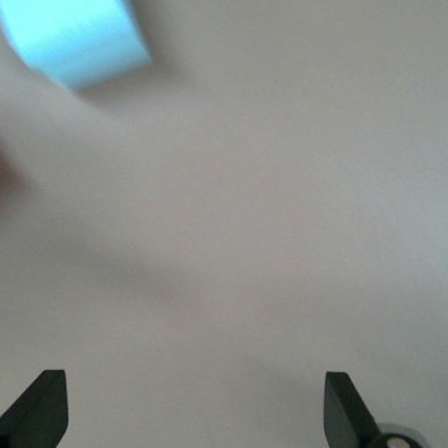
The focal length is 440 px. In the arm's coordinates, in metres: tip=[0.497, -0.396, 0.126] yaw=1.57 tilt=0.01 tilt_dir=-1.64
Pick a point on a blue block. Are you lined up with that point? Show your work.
Blue block: at (65, 14)
Going straight down, the gripper lands at: (210, 308)
Gap right in the picture ~ -0.066 m
Gap up in the picture ~ 0.169 m
Picture right, in the arm's axes = (cos(yaw), sin(yaw)) = (cos(1.57), sin(1.57)) = (0.001, 1.000)
Picture up, in the arm's axes = (-sin(yaw), cos(yaw)) = (-1.000, 0.001)
Move = gap right * picture right + gap up * picture up = -0.066 * (0.001, 1.000) + 0.169 * (-1.000, 0.001) = (-0.169, -0.066) m
Target = tip + move = (0.497, -0.396) + (-0.169, -0.066) = (0.328, -0.462) m
Length of the move = sqrt((-0.169)**2 + (-0.066)**2) = 0.181 m
Lined up (within 0.02 m)? 0.181 >= 0.02, so no
